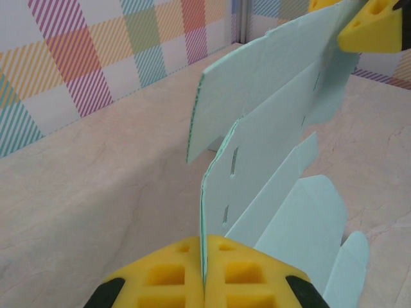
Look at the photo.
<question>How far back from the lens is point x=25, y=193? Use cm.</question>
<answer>41.1 centimeters.</answer>
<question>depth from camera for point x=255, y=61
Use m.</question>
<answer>0.099 meters.</answer>
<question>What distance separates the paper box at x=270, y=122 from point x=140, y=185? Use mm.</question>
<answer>306 millimeters.</answer>
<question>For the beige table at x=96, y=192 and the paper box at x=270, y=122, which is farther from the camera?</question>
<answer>The beige table.</answer>
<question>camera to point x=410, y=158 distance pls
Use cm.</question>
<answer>41.9 centimeters.</answer>
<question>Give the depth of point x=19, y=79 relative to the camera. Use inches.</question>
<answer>18.1 inches.</answer>
